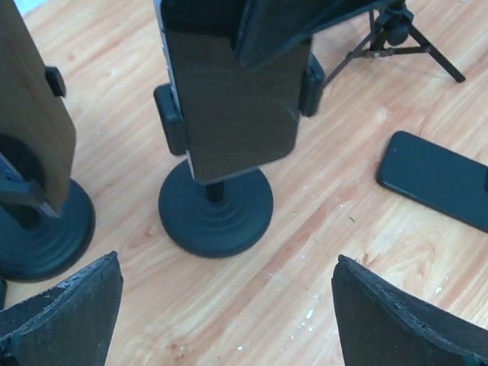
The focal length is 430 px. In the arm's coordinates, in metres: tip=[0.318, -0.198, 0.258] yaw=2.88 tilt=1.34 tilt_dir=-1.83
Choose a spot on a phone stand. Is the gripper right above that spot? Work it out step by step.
Phone stand: at (31, 244)
Spot straight below the gripper: (232, 355)
Gap right in the picture ~ -0.185 m
Gap up in the picture ~ 0.092 m
Picture right, in the arm's axes = (cos(yaw), sin(yaw)) = (cos(2.88), sin(2.88)) = (-0.966, 0.259)
Picture up, in the arm's axes = (-sin(yaw), cos(yaw)) = (-0.259, -0.966)
Move = gap right * picture right + gap up * picture up = -0.185 * (-0.966, 0.259) + 0.092 * (-0.259, -0.966) = (0.155, -0.137) m
Target = tip + move = (0.318, -0.198) + (0.155, -0.137) = (0.473, -0.335) m
Length of the move = sqrt(0.155**2 + (-0.137)**2) = 0.207 m
Lined up (within 0.02 m)? 0.207 >= 0.02, so no
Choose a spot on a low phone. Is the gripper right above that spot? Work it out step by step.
Low phone: at (8, 112)
Spot straight below the gripper: (232, 355)
Gap right in the picture ~ -0.106 m
Gap up in the picture ~ 0.081 m
Picture right, in the arm's axes = (cos(yaw), sin(yaw)) = (cos(2.88), sin(2.88)) = (-0.966, 0.259)
Picture up, in the arm's axes = (-sin(yaw), cos(yaw)) = (-0.259, -0.966)
Move = gap right * picture right + gap up * picture up = -0.106 * (-0.966, 0.259) + 0.081 * (-0.259, -0.966) = (0.081, -0.106) m
Target = tip + move = (0.318, -0.198) + (0.081, -0.106) = (0.399, -0.304) m
Length of the move = sqrt(0.081**2 + (-0.106)**2) = 0.133 m
Lined up (within 0.02 m)? 0.133 >= 0.02, so no
